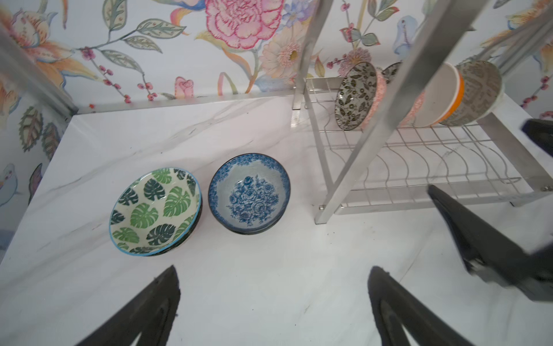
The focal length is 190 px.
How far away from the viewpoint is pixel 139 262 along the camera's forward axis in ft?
0.963

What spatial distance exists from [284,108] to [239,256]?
0.321 m

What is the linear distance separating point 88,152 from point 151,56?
0.225 metres

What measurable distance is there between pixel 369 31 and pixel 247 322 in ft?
1.972

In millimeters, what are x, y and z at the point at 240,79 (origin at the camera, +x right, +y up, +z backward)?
(-83, 210, -490)

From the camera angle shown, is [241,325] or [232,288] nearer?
[241,325]

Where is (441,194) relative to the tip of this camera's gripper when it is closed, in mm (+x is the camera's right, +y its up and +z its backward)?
(155, 28, -84)

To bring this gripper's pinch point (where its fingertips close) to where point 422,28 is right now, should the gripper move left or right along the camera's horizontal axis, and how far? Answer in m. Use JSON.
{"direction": "right", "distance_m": 0.081}

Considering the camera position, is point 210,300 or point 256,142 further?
point 256,142

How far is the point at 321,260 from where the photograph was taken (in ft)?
0.995

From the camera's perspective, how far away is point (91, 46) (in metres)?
0.383

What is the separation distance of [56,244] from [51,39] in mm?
352

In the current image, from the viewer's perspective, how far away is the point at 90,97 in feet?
1.498

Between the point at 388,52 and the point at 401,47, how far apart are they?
3.3 centimetres

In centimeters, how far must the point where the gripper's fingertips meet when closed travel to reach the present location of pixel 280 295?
21.8

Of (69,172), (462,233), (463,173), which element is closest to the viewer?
(462,233)

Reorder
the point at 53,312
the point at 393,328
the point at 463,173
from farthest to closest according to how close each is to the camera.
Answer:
the point at 463,173, the point at 53,312, the point at 393,328

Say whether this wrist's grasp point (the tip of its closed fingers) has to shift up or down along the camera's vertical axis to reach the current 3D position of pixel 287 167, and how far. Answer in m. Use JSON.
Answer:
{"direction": "up", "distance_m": 0.052}

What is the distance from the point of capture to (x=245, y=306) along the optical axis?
27.0cm

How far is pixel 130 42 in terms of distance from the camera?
15.37 inches

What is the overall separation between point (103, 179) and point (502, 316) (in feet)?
2.198

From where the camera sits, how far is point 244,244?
310 millimetres

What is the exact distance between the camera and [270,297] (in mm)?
276

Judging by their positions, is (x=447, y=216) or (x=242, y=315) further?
(x=242, y=315)

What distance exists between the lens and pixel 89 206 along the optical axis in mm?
332

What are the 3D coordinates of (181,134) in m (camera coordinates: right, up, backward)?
(-0.198, 0.069, -0.417)

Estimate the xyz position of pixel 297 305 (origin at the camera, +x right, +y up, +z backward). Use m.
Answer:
(0.032, -0.180, -0.273)
